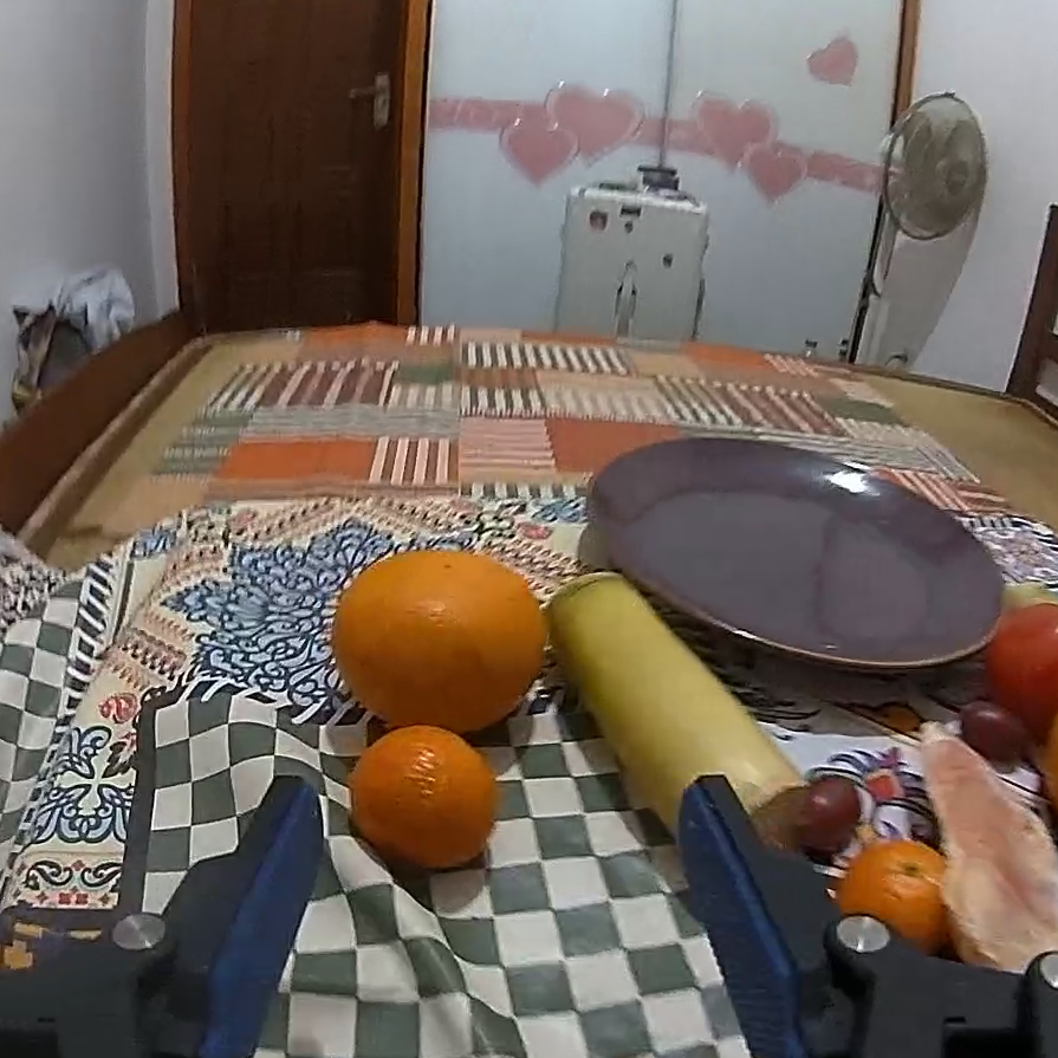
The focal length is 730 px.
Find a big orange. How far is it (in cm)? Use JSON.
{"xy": [439, 640], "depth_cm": 19.3}
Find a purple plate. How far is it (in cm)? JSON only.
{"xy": [793, 550], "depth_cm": 31.0}
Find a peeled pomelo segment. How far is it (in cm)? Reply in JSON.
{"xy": [1004, 890], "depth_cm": 13.2}
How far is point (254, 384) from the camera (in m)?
1.01
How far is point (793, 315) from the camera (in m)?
2.08
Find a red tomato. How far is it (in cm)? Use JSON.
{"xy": [1043, 650], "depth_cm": 20.3}
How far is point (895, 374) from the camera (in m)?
1.38
